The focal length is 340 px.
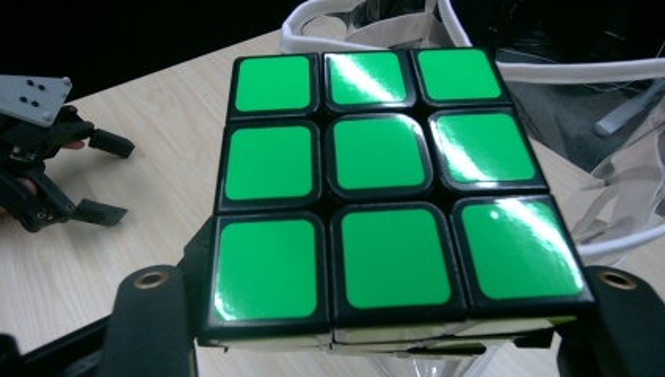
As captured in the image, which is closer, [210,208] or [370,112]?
[370,112]

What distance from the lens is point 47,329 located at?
0.278 m

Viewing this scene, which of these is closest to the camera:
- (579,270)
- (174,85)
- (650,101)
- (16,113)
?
(579,270)

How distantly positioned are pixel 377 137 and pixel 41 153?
359mm

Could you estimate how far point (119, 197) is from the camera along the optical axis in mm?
361

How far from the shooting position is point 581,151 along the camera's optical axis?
1.368 meters

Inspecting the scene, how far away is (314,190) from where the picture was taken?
7.0 centimetres

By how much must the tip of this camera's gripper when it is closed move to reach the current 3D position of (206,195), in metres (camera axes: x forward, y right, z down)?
(0.254, -0.144, 0.001)

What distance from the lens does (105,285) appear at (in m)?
0.302

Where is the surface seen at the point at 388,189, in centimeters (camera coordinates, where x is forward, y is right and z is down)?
(7.0, 1.2, 0.0)

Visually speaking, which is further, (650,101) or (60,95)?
(650,101)

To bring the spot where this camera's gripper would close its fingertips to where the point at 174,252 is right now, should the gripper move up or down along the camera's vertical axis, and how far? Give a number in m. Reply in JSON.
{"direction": "down", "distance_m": 0.055}

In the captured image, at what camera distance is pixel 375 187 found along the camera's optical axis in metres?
0.070

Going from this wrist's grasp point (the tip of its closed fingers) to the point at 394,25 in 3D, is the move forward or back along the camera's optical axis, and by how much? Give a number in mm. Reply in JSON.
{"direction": "forward", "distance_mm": 161}

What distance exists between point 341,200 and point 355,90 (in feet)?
0.099

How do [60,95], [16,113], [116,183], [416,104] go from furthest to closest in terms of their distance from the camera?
[116,183], [60,95], [16,113], [416,104]

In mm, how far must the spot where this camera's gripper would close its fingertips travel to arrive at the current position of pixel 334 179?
43

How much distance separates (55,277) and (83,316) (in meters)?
0.052

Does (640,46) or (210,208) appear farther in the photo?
(640,46)

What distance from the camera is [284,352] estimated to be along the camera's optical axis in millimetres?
274

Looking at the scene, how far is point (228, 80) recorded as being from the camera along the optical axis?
0.493m

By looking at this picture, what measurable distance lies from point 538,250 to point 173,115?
465 mm

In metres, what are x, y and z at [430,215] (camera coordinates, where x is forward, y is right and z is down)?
(0.066, 0.019, 0.005)

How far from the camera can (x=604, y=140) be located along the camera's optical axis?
1.418 metres

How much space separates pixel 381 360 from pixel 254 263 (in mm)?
251

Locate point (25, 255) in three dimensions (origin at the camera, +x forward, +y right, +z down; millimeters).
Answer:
(316, -285, 63)

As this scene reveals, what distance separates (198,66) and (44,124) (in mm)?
283
